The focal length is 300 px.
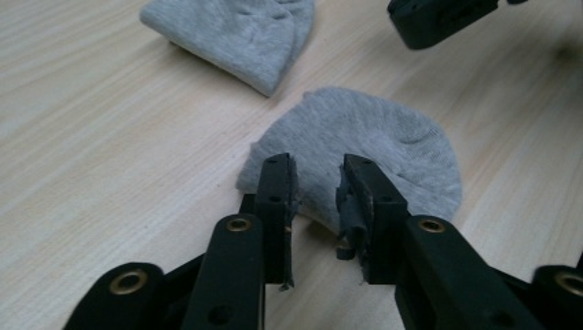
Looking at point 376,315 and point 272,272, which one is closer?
point 272,272

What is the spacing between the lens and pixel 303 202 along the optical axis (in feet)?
0.336

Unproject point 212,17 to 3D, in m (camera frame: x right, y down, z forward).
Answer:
(-0.042, -0.079, 0.159)

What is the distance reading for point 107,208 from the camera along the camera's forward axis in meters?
0.127

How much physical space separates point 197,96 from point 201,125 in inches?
0.77

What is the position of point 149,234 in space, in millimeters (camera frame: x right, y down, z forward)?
(-59, 29, 123)

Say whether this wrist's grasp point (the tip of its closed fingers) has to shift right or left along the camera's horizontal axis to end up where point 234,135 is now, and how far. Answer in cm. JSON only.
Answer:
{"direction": "left", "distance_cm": 3.8}

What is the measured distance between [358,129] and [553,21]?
19.4 cm

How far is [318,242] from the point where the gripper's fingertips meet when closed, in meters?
0.027

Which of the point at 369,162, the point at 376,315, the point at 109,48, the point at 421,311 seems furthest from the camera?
the point at 109,48

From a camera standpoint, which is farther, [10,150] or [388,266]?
[10,150]

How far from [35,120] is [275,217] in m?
0.150

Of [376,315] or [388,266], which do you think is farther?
[376,315]

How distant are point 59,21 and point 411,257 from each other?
235 millimetres

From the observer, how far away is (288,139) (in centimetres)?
11.0

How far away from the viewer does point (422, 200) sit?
0.105 meters

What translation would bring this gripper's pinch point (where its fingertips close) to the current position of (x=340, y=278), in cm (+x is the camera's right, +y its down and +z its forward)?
(1.0, 3.7, 0.4)

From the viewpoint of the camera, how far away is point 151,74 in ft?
0.543

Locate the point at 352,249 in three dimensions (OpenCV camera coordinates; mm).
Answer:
(16, 22, 79)

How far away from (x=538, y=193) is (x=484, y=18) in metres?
0.134

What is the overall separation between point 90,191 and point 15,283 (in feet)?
0.134

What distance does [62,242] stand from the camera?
0.392 ft

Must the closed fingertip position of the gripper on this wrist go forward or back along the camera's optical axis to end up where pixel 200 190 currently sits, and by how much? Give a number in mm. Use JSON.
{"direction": "forward", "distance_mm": 20}

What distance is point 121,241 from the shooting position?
12.1cm

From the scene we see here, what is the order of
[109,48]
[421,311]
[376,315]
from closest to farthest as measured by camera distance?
[421,311] → [376,315] → [109,48]

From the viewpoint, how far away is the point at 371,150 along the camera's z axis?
0.405ft

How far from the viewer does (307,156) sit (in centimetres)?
10.7
